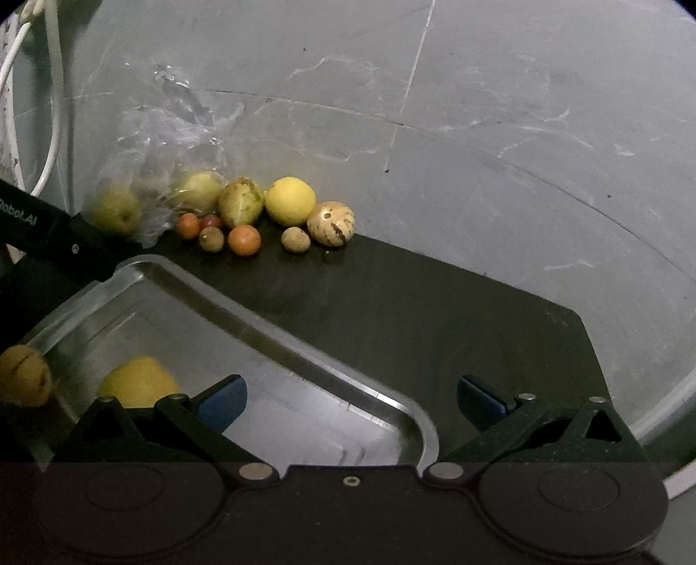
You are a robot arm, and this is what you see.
- Is the yellow fruit at (291, 199) wider than 1 in in width? Write 1 for yes and 0 for no.
= 1
- In the picture, does the path from the yellow fruit at (291, 199) to the shiny rectangular metal tray at (312, 410) go down or up?
= down
- does moving the shiny rectangular metal tray at (312, 410) to the yellow fruit at (291, 199) mean bringing it closer to the camera or farther from the camera?
= farther
